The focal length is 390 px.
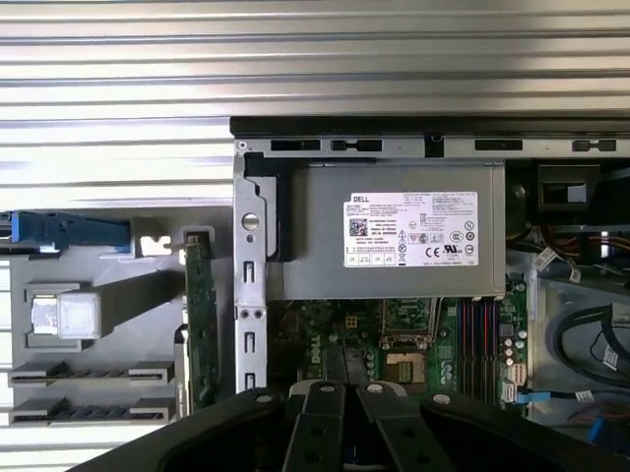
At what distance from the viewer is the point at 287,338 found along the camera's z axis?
35.9cm

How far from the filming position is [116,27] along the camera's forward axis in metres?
0.37

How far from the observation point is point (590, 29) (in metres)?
0.37

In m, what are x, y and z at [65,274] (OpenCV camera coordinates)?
(-0.240, 0.033, 0.369)

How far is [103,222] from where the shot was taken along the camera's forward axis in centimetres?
30.3

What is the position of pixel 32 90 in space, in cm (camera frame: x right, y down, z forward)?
(-27.5, -14.5, 37.5)

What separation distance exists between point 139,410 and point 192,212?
189mm

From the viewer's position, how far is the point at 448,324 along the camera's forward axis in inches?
14.52

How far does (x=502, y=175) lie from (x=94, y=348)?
0.38 meters

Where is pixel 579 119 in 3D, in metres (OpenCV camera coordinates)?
(0.147, -0.067, 0.214)

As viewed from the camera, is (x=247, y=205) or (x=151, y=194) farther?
(x=151, y=194)

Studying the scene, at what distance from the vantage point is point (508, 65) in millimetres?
371

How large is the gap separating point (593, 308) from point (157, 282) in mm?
410

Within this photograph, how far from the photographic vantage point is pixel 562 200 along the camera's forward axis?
0.23 m

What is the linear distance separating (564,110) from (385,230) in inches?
10.88

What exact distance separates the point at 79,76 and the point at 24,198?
131 millimetres

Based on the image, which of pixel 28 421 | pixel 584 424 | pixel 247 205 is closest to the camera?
pixel 247 205

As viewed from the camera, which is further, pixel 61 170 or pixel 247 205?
pixel 61 170

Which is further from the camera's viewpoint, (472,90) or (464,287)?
(472,90)

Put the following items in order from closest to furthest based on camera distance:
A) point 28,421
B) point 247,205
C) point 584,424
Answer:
point 247,205 → point 28,421 → point 584,424

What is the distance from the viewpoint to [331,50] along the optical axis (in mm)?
373

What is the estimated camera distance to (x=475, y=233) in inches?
8.82

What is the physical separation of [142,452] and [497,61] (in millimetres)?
420
